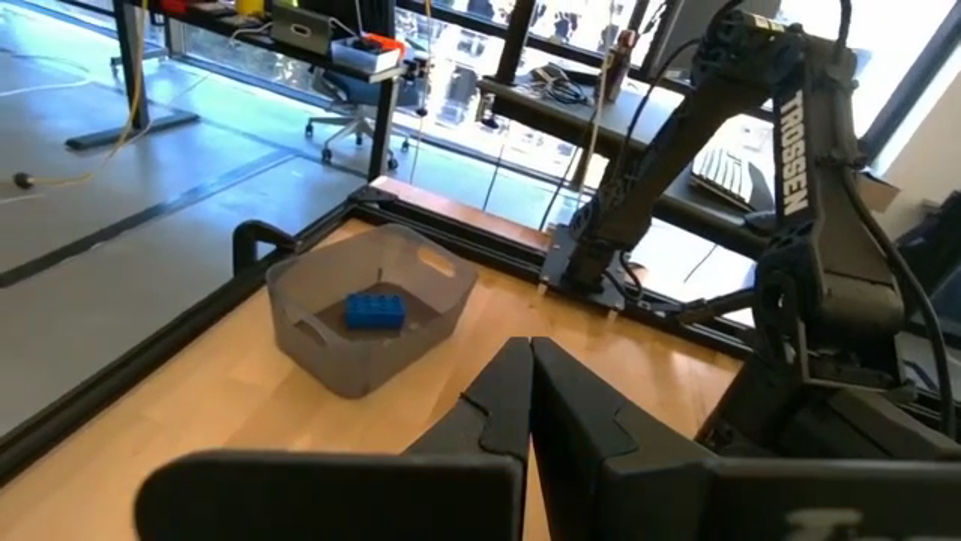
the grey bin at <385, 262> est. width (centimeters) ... 22.9
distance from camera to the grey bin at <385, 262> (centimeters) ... 63.8
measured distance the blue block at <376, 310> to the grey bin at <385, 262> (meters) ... 0.098
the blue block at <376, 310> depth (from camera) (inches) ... 22.0
